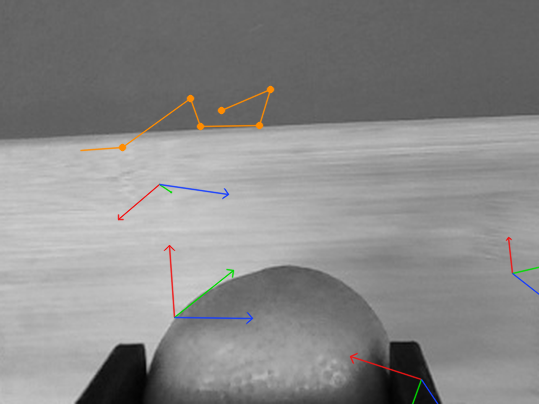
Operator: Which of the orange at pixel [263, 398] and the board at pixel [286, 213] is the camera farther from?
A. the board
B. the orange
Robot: A
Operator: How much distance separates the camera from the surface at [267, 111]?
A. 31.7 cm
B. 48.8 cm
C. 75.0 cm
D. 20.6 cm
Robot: A
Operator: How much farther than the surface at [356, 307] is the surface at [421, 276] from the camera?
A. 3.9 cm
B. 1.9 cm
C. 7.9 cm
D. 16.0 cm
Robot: D
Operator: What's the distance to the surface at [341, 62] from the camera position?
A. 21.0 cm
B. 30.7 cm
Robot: B
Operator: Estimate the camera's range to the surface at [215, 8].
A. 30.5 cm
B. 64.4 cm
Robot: A
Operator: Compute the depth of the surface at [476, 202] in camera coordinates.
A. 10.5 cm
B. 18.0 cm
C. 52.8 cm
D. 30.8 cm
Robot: D
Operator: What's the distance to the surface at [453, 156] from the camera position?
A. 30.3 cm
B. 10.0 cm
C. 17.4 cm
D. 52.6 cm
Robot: A
